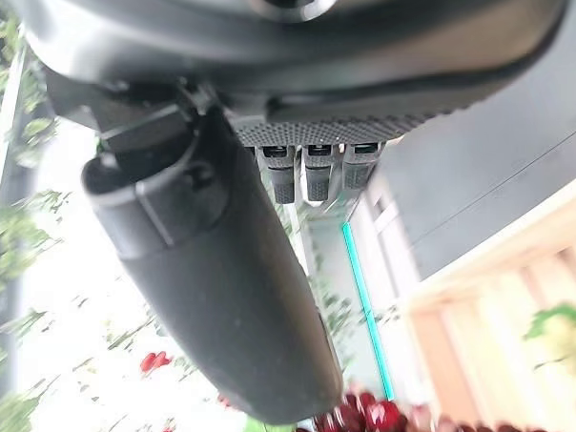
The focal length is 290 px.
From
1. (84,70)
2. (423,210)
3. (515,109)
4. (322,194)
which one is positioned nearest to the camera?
(84,70)

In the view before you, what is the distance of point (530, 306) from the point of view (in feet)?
1.203

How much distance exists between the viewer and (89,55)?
4.4 cm

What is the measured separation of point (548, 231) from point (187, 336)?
307 mm

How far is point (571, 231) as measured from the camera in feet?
0.849

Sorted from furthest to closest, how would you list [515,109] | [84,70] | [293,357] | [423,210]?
[423,210], [515,109], [293,357], [84,70]

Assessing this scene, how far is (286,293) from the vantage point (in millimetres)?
72

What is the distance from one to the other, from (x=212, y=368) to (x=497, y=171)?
48.9 centimetres

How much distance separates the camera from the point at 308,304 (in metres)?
0.083

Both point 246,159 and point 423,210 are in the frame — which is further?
point 423,210

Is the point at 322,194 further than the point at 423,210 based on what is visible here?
No

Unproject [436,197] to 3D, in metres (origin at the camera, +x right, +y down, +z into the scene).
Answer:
(0.291, -0.035, 0.577)

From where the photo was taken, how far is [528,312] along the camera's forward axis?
1.215ft

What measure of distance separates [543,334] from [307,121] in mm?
449

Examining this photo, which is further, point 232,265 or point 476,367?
point 476,367

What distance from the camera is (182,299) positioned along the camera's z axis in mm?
64

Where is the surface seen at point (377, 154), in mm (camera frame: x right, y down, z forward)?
(39, -27, 129)

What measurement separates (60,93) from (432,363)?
556 mm

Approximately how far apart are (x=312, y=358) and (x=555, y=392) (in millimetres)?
446

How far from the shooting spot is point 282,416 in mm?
83

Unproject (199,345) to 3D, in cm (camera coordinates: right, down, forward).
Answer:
(-2.2, 3.1, 6.8)

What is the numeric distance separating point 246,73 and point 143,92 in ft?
0.063

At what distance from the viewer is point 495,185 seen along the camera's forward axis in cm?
43.1
